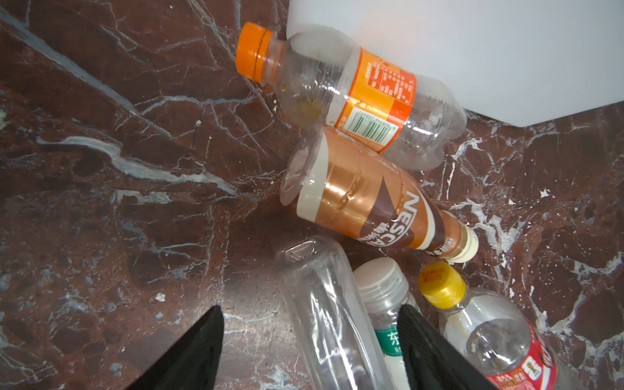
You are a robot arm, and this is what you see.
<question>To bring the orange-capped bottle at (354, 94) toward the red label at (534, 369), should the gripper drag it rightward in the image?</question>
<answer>Yes.</answer>
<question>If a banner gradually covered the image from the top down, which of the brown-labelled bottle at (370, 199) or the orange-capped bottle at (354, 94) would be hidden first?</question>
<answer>The orange-capped bottle.</answer>
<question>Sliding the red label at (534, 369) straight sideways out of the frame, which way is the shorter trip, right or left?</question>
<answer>Right.</answer>
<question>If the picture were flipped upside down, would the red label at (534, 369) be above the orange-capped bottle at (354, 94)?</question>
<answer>Yes.</answer>
